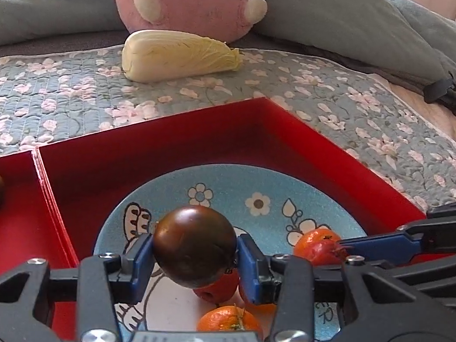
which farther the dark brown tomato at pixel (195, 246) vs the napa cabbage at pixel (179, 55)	the napa cabbage
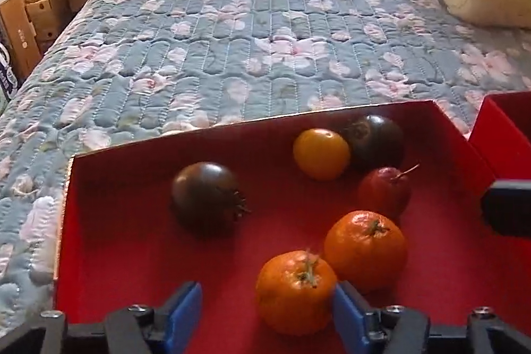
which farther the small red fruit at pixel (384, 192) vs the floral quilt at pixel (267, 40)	the floral quilt
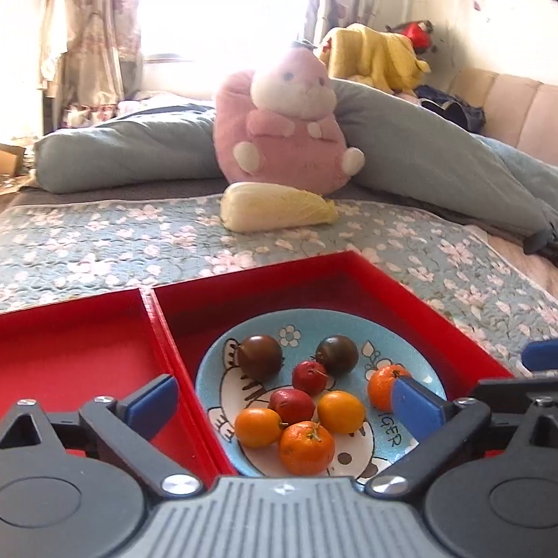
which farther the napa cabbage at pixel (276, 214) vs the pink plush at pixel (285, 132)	the pink plush
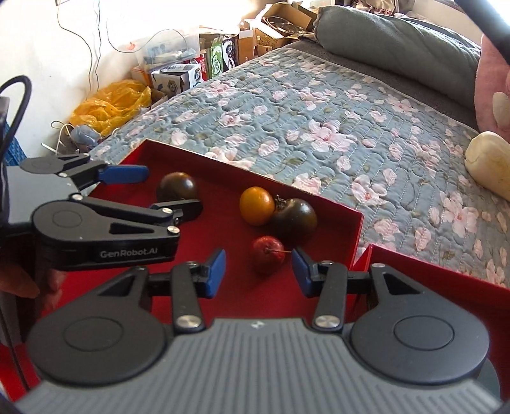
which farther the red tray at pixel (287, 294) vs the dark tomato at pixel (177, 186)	the dark tomato
